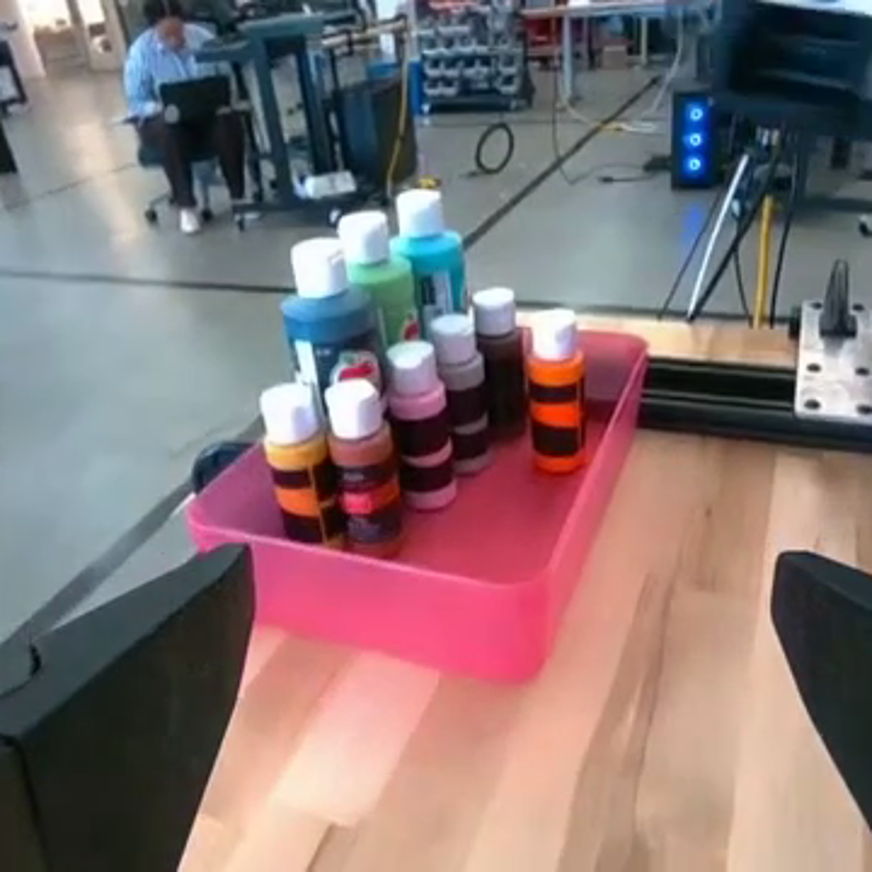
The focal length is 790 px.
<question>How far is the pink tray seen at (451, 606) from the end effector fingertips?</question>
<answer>23.1 centimeters, roughly.</answer>
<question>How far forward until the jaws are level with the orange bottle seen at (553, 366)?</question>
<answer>The orange bottle seen at (553, 366) is 35.4 centimeters ahead.</answer>
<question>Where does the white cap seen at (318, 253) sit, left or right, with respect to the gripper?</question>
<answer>Left, no doubt.</answer>
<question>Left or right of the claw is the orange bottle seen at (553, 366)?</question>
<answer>That's right.</answer>
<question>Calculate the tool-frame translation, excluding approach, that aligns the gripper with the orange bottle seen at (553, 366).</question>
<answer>Aligning the claw with the orange bottle seen at (553, 366) in gripper coordinates takes 5.2 centimeters to the right and 6.0 centimeters down.</answer>
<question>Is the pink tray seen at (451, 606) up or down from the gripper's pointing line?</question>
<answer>In the gripper's frame, pointing straight at the pink tray seen at (451, 606) requires the gripper to move down.</answer>
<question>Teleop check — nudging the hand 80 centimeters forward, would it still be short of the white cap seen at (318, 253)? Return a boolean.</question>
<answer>False</answer>
